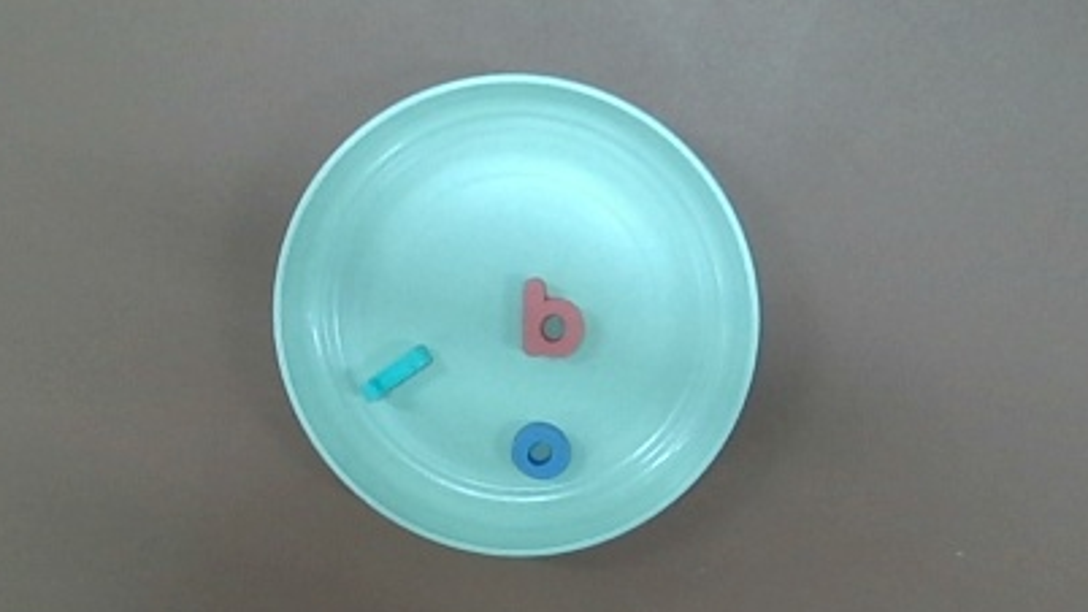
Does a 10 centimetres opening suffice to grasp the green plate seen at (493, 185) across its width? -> no
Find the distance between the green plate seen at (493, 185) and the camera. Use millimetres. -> The camera is 430 millimetres from the green plate seen at (493, 185).
